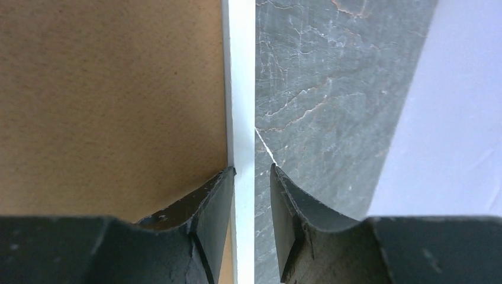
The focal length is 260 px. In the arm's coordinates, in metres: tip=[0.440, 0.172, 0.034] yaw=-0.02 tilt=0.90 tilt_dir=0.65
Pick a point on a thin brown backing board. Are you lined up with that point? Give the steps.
Thin brown backing board: pixel (113, 140)
Going straight down, the gripper lands at: (236, 166)
Error right in the picture ≈ -0.064 m
Error up in the picture ≈ 0.034 m
Picture right, in the arm's axes = (cos(yaw), sin(yaw)) = (cos(-0.02), sin(-0.02)) = (1.000, -0.020)
Picture up, in the arm's axes = (-sin(yaw), cos(yaw)) = (0.020, 1.000)
Move = error right × picture right + error up × picture up = -0.064 × (1.000, -0.020) + 0.034 × (0.020, 1.000) = (-0.063, 0.035) m
New position = tip + move = (0.440, 0.172) + (-0.063, 0.035) = (0.377, 0.207) m
Distance to move = √((-0.063)² + 0.035²) = 0.072 m
Lined up (within 0.02 m)? 0.072 ≥ 0.02, so no
